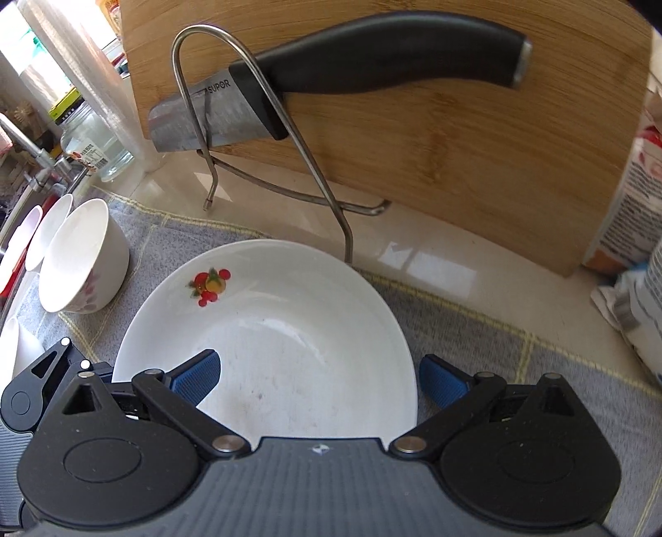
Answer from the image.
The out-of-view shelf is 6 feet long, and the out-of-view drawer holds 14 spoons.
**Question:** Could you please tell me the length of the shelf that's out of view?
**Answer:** 6 feet

**Question:** The spot at [200, 466] vs the spot at [284, 144]: is the first one nearer the camera?
**Answer:** Yes

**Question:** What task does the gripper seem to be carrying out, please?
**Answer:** It seems to be reaching to pick up or set down a white dish on a kitchen counter.

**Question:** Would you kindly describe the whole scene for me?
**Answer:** A black gripper with blue pads is positioned around a white dish on a grey cloth on a kitchen counter. Behind it, a wooden board leans upright in a metal wire stand, with a black-handled knife in front of it. White bowls and a glass jar are on the left, and some packages are on the right.

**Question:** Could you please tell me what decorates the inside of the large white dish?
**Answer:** A small red fruit design with leaves

**Question:** What distance separates the spot at [456, 188] from the camera?
**Answer:** Approx. 4.4 in

